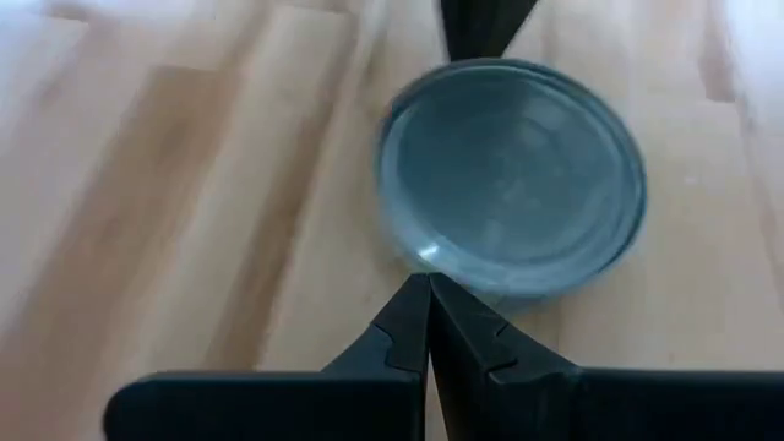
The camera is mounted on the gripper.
### How far should the jaws open to grab the plain-lidded tin?
8.4 cm

### What's the distance from my viewpoint to the plain-lidded tin?
13.0 cm

